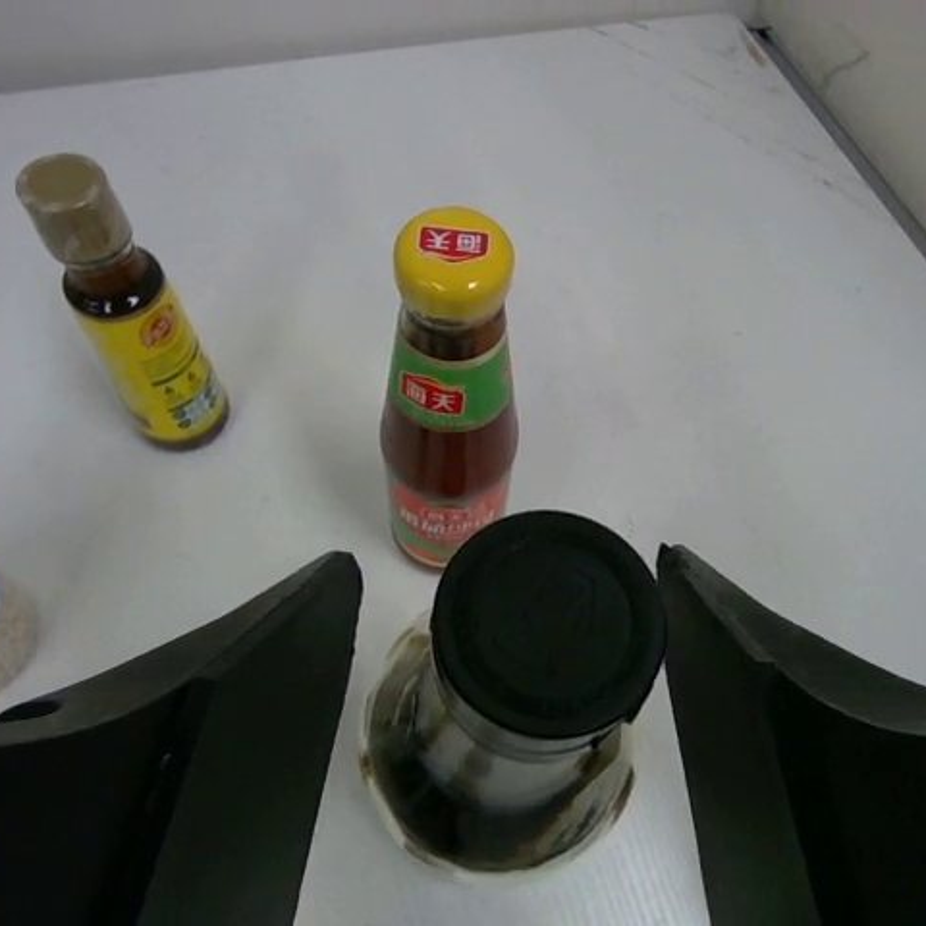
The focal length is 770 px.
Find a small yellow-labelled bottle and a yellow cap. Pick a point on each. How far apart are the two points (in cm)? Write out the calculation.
Small yellow-labelled bottle: pixel (116, 288), depth: about 28.0 cm
Yellow cap: pixel (450, 251), depth: about 20.4 cm
Gap across the image: about 13.2 cm
Depth gap = 28.0 - 20.4 = 7.6 cm
Distance = sqrt(gap across the image^2 + depth gap^2) = sqrt(13.2^2 + 7.6^2) = 15.2 cm
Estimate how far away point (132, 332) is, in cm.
29.4
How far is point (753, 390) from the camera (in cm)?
43.1
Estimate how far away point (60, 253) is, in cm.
26.1
